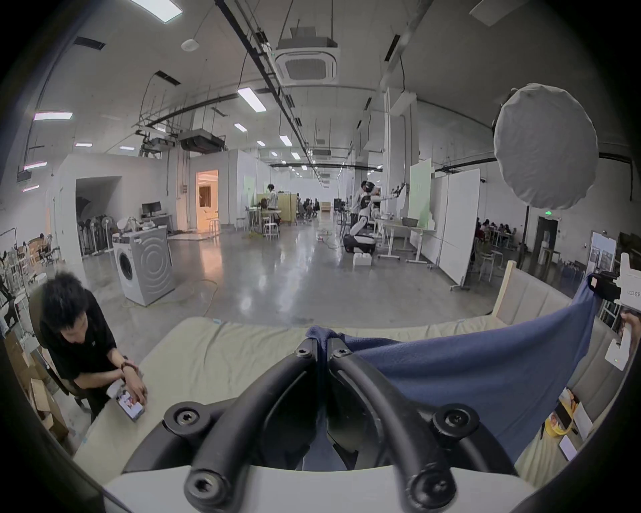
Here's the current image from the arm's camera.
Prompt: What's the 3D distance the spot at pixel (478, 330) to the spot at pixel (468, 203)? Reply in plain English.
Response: About 7.3 ft, straight-line.

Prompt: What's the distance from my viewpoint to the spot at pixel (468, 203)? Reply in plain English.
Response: It's roughly 7.1 ft from the lens.

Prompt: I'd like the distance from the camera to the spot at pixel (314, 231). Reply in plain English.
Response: Depth: 19.9 ft.

